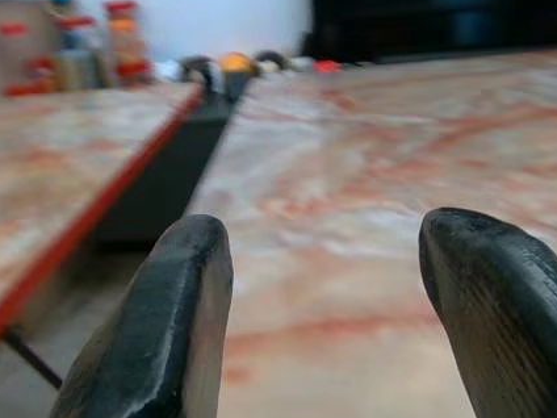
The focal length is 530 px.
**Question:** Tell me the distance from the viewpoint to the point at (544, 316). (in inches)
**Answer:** Maybe 2.5 in.

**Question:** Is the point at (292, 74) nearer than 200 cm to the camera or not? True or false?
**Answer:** true

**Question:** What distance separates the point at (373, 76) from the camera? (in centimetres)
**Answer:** The point at (373, 76) sits about 86.5 cm away.

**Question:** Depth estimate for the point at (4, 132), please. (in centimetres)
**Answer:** The camera is 80.3 cm from the point at (4, 132).

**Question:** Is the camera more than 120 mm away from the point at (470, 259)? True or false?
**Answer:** false

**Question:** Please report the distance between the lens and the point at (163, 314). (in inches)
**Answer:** It's roughly 2.6 in from the lens.

